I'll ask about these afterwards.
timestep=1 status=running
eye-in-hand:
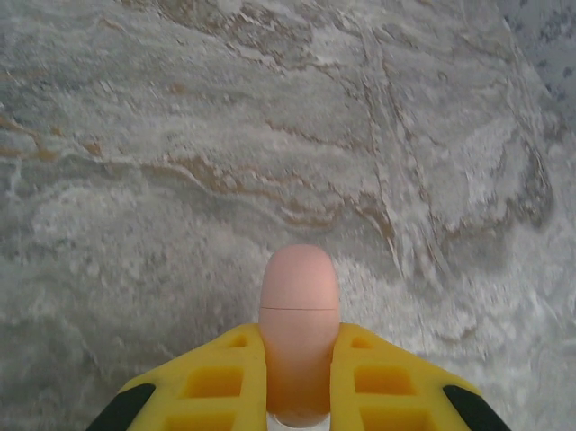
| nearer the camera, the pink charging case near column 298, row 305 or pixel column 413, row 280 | The pink charging case near column 298, row 305. |
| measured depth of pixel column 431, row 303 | 197mm. |
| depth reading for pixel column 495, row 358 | 210mm. |
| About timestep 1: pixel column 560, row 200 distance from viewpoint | 340mm. |
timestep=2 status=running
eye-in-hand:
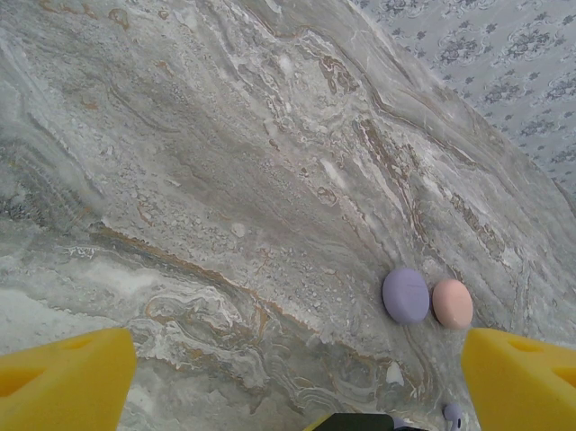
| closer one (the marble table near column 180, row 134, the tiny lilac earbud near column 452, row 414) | The marble table. |
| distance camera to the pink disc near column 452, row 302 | 337mm. |
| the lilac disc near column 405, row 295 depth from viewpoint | 301mm. |
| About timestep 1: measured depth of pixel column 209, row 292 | 136mm. |
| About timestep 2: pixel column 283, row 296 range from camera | 253mm. |
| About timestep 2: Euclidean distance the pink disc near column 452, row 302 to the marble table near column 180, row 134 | 286mm. |
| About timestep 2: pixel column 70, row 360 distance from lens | 70mm. |
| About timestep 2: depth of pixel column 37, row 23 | 209mm. |
